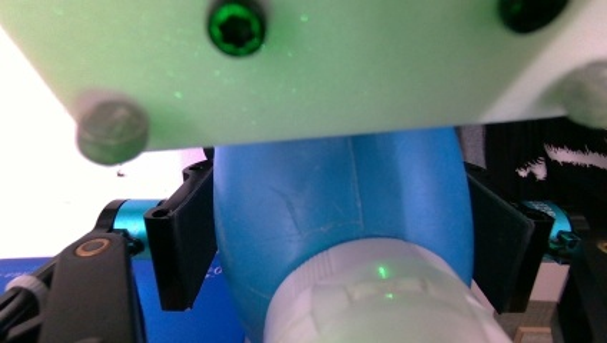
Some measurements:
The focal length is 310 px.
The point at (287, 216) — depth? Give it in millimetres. 66
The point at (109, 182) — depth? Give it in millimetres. 268
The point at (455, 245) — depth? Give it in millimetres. 69
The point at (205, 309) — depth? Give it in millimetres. 225
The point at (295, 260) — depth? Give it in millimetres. 64
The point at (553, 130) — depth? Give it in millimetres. 323
